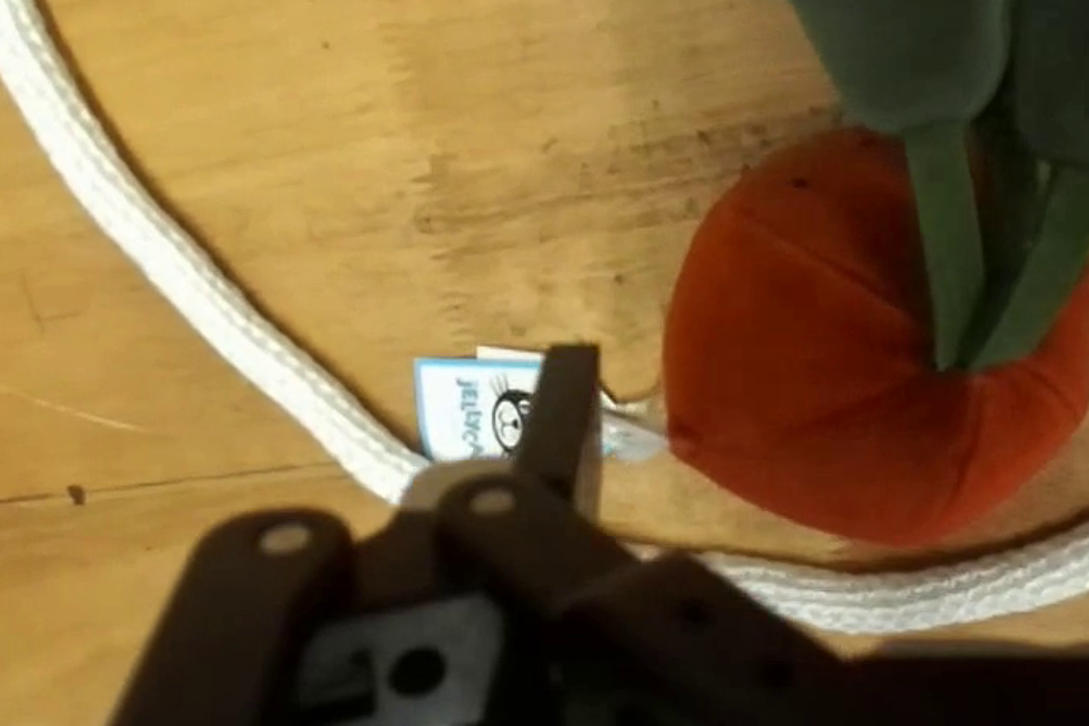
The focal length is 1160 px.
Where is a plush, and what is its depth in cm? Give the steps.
Location: (871, 443)
Opposite edges: (693, 240), (1044, 464)
Size in pixels = sqrt((1044 - 693)^2 + (464 - 240)^2) = 416 px
Real size: about 7.6 cm
Depth = focal length * real size / size in pixels = 1160 * 7.6 / 416 = 21.2 cm
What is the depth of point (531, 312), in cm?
28.1
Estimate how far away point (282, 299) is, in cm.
29.2
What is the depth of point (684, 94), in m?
0.258
